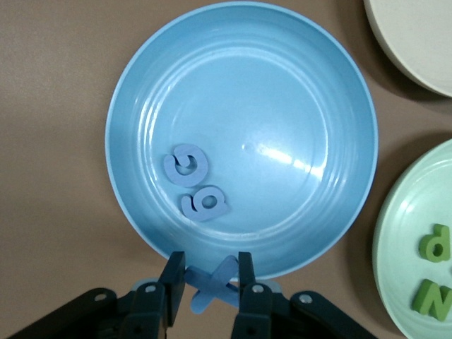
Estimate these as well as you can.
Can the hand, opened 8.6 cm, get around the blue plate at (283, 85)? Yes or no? no
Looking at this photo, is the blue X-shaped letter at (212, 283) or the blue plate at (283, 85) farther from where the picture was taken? the blue plate
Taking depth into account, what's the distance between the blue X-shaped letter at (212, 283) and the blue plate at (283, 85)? 15.6 cm
